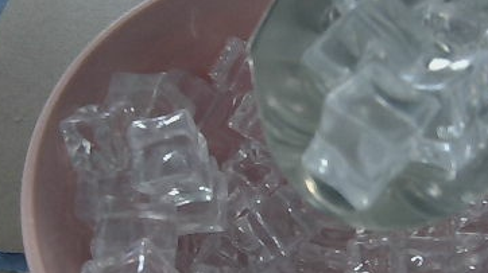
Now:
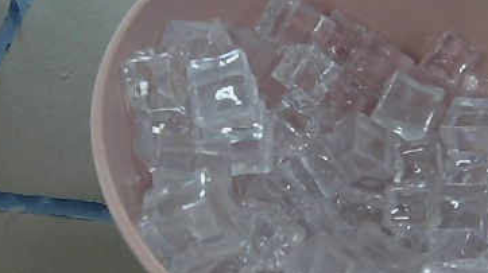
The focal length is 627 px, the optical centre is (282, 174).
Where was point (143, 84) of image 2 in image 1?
[85, 143]
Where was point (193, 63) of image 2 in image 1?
[137, 123]
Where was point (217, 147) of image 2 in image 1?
[163, 210]
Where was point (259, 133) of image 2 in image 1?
[207, 195]
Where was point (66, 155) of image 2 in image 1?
[18, 205]
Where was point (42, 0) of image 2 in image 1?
out of view
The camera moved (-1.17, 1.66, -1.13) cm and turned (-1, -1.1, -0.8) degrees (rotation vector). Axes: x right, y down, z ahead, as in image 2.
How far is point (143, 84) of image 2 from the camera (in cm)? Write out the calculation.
Same point in image 1: (85, 143)
Lens distortion: small
With the camera's turn undone = (85, 143) rotated by (1, 1.1, 0.8) degrees = (98, 130)
Shift in y = 130 - 84 = 46 px
Pixels from centre = 130 - 174 = -44 px
Depth = (focal length · move down - pixels from centre · move ahead) / shift = (627 · 1.66 - (-44) · (-1.13)) / 46 = (1040.82 - 49.72) / 46 = 991.1 / 46 = 21.5 cm
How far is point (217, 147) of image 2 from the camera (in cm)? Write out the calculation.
Same point in image 1: (163, 210)
Lens distortion: small
With the camera's turn undone = (163, 210) rotated by (1, 1.1, 0.8) degrees = (175, 197)
Shift in y = 197 - 147 = 50 px
Pixels from centre = 197 - 174 = 23 px
Depth = (focal length · move down - pixels from centre · move ahead) / shift = (627 · 1.66 - 23 · (-1.13)) / 50 = (1040.82 - (-25.99)) / 50 = 1066.81 / 50 = 21.3 cm
